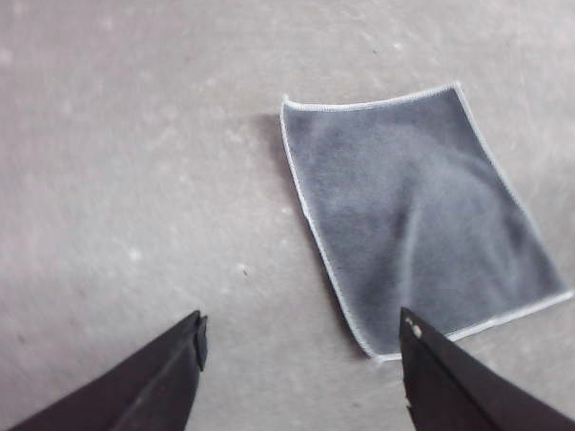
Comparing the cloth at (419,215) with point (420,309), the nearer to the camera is point (420,309).
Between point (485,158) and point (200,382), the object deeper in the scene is point (485,158).
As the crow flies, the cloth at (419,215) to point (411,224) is 1.5 centimetres.
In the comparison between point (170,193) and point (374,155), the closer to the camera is point (170,193).
